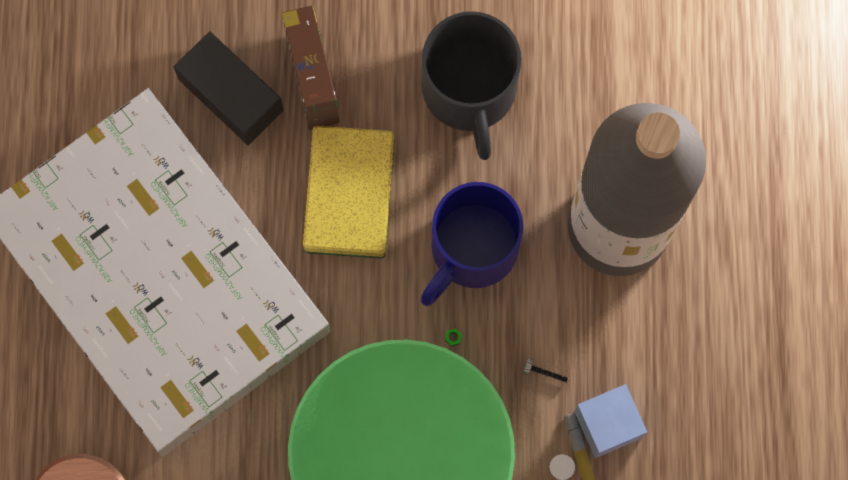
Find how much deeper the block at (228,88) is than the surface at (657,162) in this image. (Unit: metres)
That's about 0.26 meters.
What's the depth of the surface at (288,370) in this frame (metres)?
1.83 meters, roughly.
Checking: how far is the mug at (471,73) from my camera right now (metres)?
Approximately 1.88 meters.
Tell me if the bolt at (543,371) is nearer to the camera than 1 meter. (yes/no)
No
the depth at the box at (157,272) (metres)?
Approximately 1.80 meters.
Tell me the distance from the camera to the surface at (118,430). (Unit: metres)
Close to 1.82 meters.
